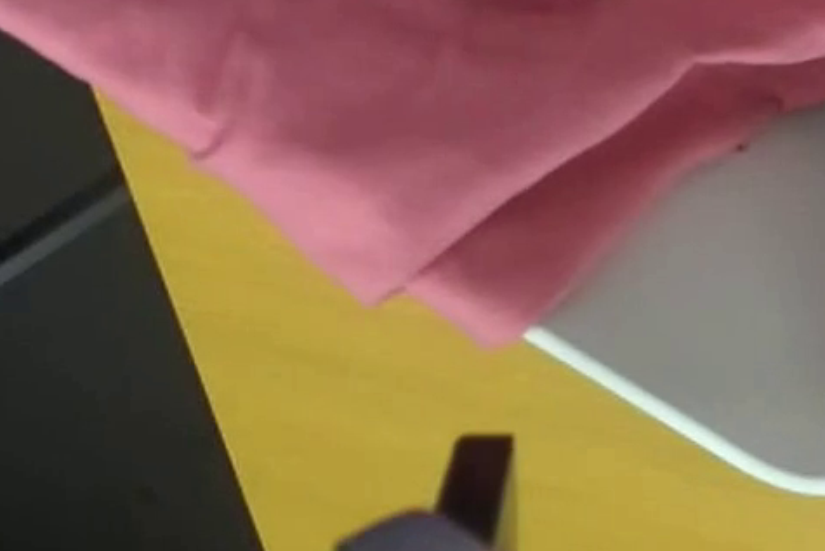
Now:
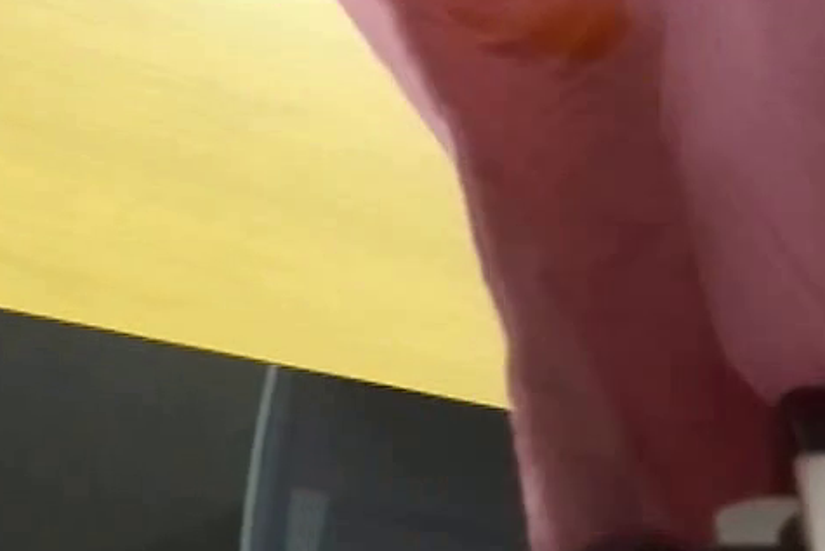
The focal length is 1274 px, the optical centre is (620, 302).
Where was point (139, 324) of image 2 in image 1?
out of view
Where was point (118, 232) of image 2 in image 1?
out of view
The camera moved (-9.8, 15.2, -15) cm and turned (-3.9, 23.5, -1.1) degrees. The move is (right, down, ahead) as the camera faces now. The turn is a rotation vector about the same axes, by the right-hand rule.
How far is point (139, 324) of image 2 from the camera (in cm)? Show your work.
Same point in image 1: out of view, so can't triangulate
Depth ≈ 88.6 cm
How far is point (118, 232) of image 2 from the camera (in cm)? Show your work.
Same point in image 1: out of view, so can't triangulate
Depth ≈ 82.2 cm
